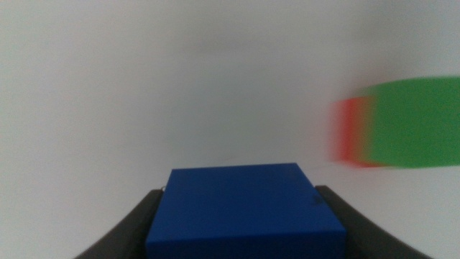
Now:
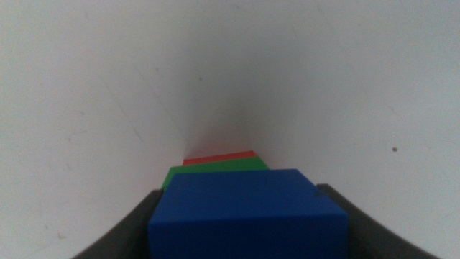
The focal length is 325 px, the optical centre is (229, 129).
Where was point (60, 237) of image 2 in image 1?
[231, 154]
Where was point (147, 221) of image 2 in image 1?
on the gripper
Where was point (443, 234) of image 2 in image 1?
out of view
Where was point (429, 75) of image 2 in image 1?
out of view
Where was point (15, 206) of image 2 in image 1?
[198, 125]
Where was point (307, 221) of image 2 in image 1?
on the gripper
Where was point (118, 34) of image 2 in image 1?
out of view
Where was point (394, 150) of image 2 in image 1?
out of view
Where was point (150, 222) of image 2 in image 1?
on the gripper
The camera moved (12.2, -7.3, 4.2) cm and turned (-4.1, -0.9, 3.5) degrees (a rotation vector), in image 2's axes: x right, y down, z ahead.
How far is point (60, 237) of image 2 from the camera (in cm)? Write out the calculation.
Match in image 1: (231, 154)
Lens distortion: small
With the camera's turn undone = (231, 154) rotated by (4.1, 0.9, -3.5) degrees = (237, 130)
Disparity in x = 237 - 60 = 177 px
Pixels from centre = 237 - 229 = 8 px
Depth = (focal length * move right - pixels from centre * move ahead) / disparity = (325 * 12.2 - 8 * 4.2) / 177 = (3965 - 33.6) / 177 = 3931.4 / 177 = 22.2 cm
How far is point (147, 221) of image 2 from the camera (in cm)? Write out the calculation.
Match in image 1: it moves with the camera, so can't triangulate
Depth ≈ 9.5 cm
